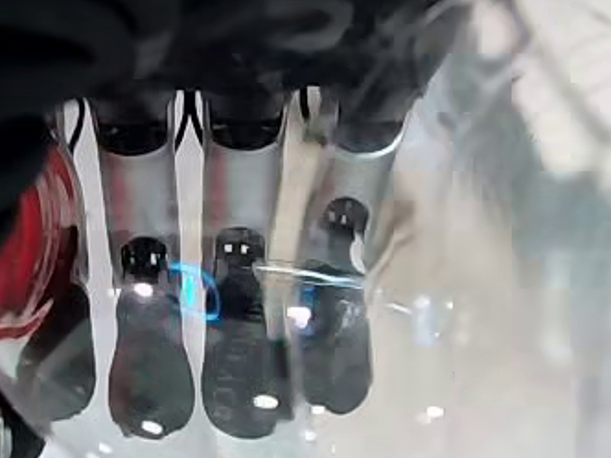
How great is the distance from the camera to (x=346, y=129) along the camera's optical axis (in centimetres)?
13.9

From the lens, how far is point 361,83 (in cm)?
11.4

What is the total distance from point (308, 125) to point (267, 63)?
0.165ft

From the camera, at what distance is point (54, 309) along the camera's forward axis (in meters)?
0.10

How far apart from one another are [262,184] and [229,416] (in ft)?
0.17

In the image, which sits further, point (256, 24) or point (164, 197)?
point (164, 197)

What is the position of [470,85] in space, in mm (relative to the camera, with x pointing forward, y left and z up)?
(321, -84, 74)

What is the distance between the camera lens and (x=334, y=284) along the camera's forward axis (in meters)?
0.15

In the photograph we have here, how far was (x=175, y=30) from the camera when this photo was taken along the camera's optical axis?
0.07 meters

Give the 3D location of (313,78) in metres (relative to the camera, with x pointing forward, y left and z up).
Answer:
(0.100, -0.001, 0.026)

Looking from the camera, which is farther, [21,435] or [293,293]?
[293,293]

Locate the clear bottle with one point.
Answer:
(495, 425)

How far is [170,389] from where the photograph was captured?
0.10 m

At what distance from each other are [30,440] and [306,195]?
0.09m

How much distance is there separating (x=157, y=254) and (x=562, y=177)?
337 millimetres

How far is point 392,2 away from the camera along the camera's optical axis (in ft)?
0.26

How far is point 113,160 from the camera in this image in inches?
4.42
